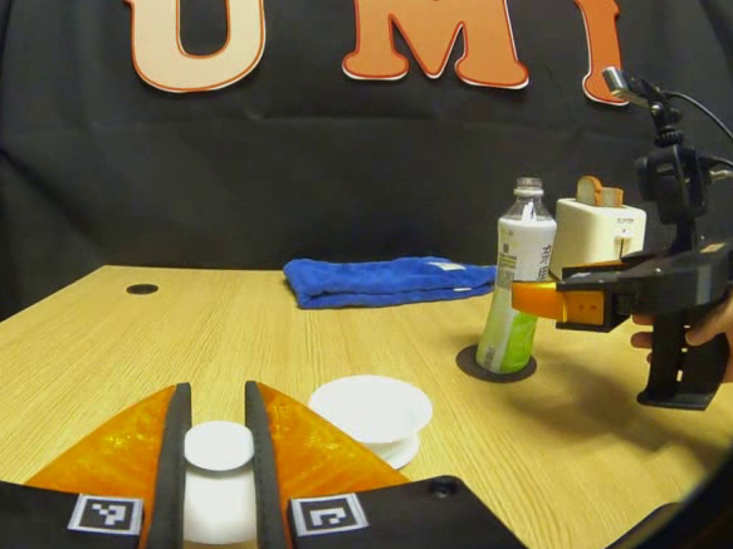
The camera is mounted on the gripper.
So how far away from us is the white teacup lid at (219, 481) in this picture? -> About 9.8 centimeters
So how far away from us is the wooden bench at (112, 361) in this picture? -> About 37.7 centimeters
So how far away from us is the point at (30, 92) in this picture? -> About 53.6 centimeters
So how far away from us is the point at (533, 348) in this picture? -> About 48.9 centimeters
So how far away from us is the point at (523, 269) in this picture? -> About 38.6 centimeters
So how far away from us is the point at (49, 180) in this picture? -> About 62.1 centimeters
